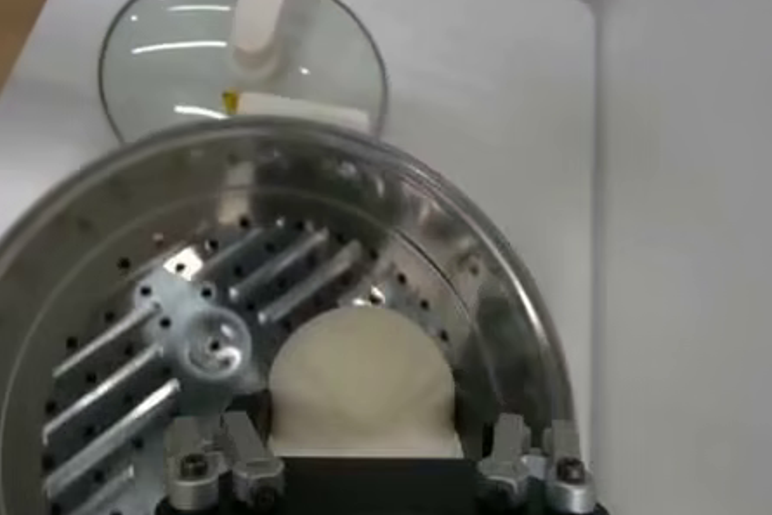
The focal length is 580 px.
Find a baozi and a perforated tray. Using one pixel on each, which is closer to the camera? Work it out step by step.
Baozi: at (356, 382), depth ≈ 22.7 cm
Perforated tray: at (106, 406), depth ≈ 31.3 cm
Depths: 22.7 < 31.3
Closer to the camera: baozi
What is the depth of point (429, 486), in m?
0.15
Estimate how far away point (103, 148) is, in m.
0.53
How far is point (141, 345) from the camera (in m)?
0.33
